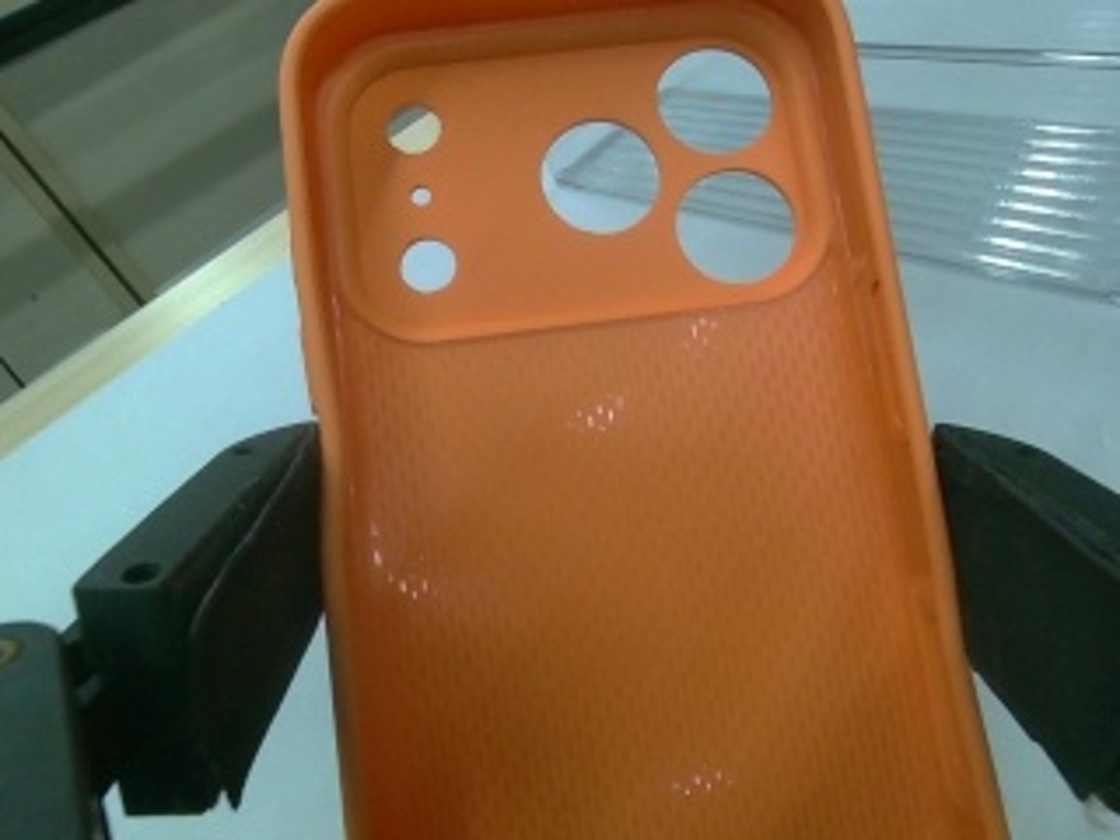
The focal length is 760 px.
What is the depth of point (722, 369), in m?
0.094
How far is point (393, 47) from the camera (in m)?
0.095
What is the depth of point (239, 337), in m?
0.352
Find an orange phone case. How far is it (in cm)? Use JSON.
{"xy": [645, 638], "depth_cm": 8.9}
